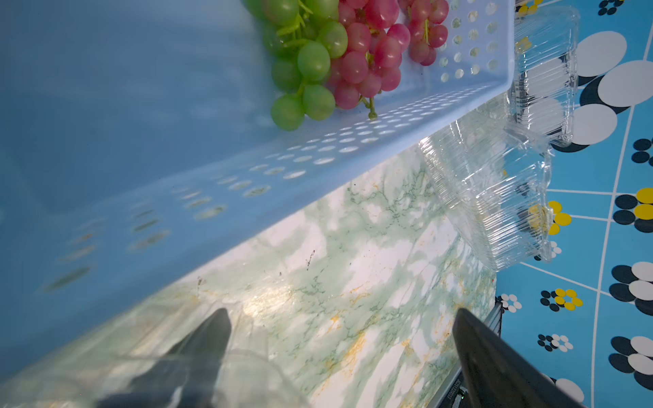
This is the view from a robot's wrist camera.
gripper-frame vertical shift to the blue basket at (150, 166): 0.049m up
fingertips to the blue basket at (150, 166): 0.110m
